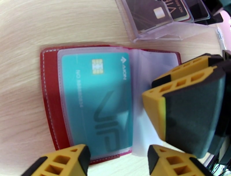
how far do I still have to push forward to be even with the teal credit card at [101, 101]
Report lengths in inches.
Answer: 0.8 inches from the fingertips.
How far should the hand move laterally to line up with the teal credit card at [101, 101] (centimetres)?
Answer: Something like 1.4 centimetres left.
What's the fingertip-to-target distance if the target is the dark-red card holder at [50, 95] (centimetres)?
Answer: About 6.9 centimetres straight-line.
